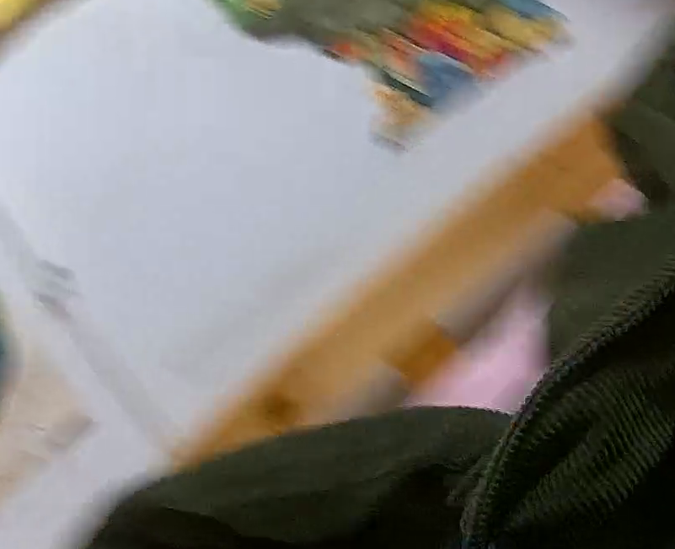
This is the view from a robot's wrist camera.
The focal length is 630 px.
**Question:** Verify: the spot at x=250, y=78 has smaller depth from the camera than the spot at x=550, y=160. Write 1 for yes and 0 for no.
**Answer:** 0

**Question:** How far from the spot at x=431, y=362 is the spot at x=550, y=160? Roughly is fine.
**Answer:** Somewhere around 188 mm.

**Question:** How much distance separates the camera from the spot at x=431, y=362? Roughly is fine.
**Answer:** Its depth is about 454 mm.

